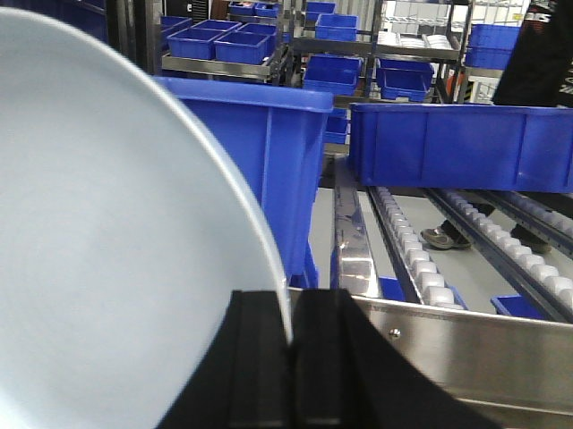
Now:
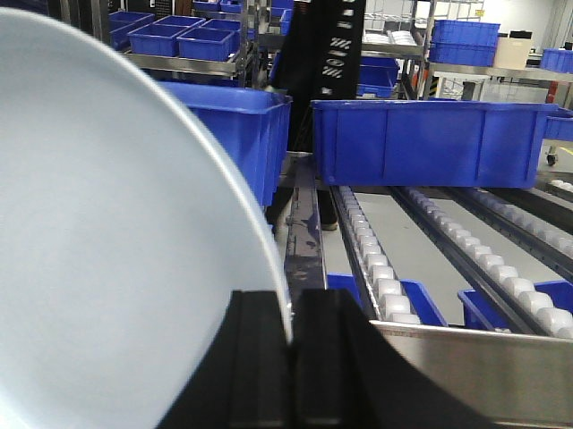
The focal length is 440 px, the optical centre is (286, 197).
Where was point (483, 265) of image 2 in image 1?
[524, 265]
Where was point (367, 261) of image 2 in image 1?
[409, 256]
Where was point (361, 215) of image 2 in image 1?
[400, 214]
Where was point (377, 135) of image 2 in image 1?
[415, 137]
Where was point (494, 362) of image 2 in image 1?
[538, 349]
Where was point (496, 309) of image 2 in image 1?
[536, 307]
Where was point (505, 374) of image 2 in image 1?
[548, 360]
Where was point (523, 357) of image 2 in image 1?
[566, 345]
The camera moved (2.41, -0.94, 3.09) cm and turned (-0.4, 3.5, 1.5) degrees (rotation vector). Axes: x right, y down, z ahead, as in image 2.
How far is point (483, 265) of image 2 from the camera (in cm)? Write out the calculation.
Same point in image 1: (524, 265)
Lens distortion: small
With the camera's turn undone = (524, 265) rotated by (0.4, -3.5, -1.5) degrees = (492, 254)
Parallax in y = 254 - 265 = -11 px
Pixels from centre = 254 - 197 = 57 px
Depth = (focal length · move down - pixels from centre · move ahead) / parallax = (440 · (-0.94) - 57 · 3.09) / (-11) = (-413.6 - 176.13) / (-11) = -589.73 / (-11) = 53.6 cm
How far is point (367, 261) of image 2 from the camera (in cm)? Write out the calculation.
Same point in image 1: (409, 256)
Lens distortion: small
With the camera's turn undone = (409, 256) rotated by (0.4, -3.5, -1.5) degrees = (382, 249)
Parallax in x = 382 - 367 = 15 px
Pixels from centre = 382 - 286 = 96 px
Depth = (focal length · move right - pixels from centre · move ahead) / parallax = (440 · 2.41 - 96 · 3.09) / 15 = (1060.4 - 296.64) / 15 = 763.76 / 15 = 50.9 cm
